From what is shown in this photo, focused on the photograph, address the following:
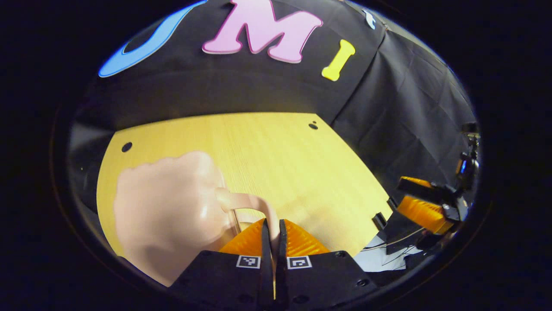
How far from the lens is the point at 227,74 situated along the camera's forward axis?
0.369 metres

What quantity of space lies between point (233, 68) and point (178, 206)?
46.9 centimetres

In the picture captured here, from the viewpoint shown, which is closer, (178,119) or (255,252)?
(255,252)

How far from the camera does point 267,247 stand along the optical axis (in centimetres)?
7.5

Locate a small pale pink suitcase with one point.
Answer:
(168, 207)

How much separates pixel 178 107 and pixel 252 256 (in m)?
0.562

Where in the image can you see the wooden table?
[280, 150]

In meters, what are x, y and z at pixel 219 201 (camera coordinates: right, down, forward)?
(-0.075, 0.061, 0.157)

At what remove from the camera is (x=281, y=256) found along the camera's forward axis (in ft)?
0.206

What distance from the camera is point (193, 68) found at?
28.5 centimetres

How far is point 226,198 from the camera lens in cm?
15.7

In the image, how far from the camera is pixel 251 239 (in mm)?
86

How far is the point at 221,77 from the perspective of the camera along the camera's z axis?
370 mm

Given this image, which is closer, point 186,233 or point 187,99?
point 186,233

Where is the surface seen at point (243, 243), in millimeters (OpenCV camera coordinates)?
(-25, 68, 79)

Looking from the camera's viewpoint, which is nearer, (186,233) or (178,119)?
(186,233)

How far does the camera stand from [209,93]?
0.405 m

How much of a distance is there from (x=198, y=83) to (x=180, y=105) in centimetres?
11.9

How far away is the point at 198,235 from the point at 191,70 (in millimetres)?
484
